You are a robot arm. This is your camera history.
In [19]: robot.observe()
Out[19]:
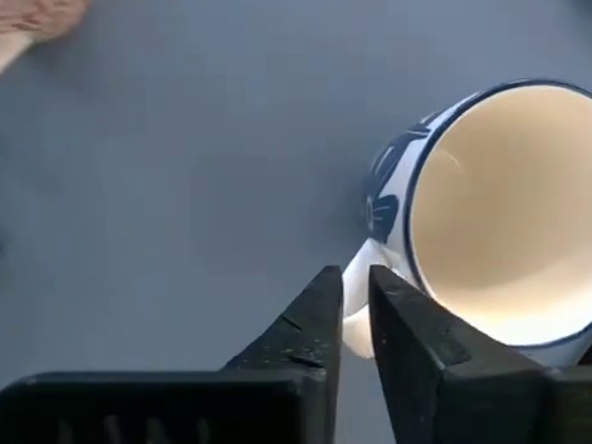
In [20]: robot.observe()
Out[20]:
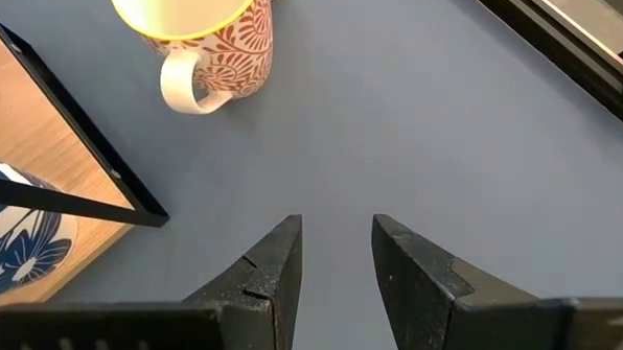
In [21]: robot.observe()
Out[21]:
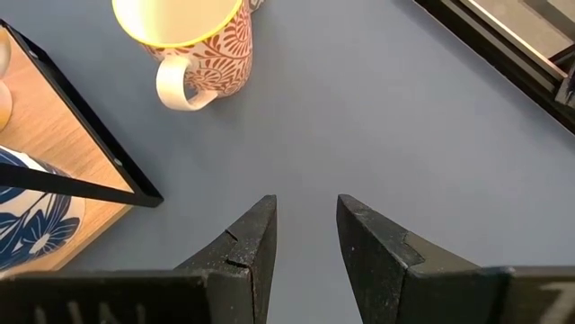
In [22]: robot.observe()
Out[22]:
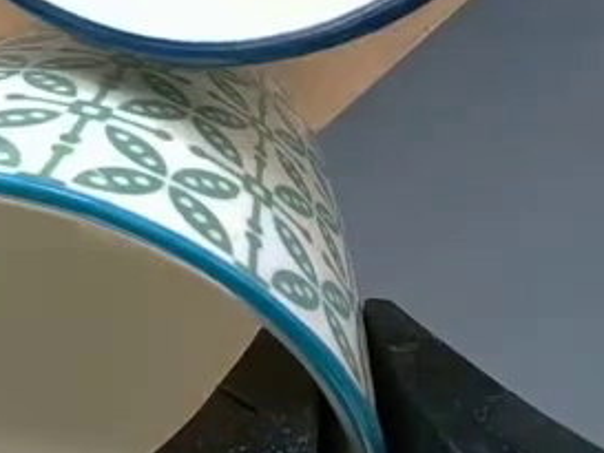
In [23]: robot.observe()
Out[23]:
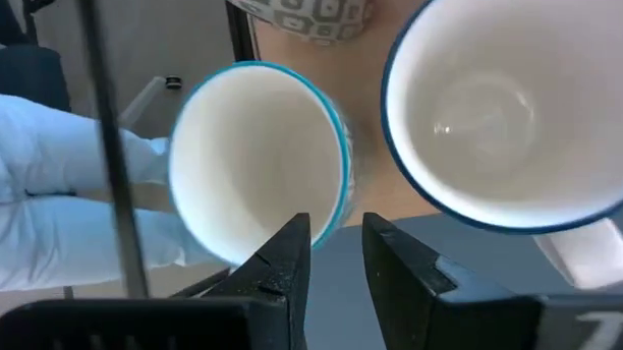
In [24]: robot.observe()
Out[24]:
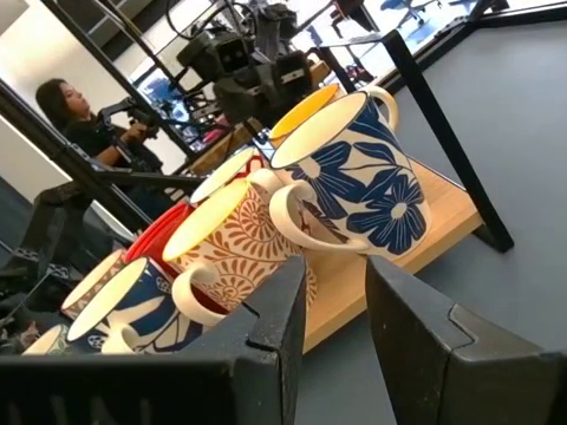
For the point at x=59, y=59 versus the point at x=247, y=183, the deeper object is the point at x=59, y=59.
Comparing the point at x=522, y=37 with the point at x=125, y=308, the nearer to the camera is the point at x=125, y=308.
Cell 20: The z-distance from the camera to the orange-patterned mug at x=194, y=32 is 18.1 centimeters.
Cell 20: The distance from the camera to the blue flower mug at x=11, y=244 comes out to 14.1 centimeters.
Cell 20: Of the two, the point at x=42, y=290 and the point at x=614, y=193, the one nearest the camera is the point at x=42, y=290.
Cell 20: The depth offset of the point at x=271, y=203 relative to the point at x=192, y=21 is 8.5 centimeters.
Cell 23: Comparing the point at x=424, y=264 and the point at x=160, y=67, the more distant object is the point at x=160, y=67.
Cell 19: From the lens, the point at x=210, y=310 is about 23.5 centimeters away.
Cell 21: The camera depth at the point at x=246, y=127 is 27.8 centimeters.
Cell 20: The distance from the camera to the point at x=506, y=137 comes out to 27.1 centimeters.
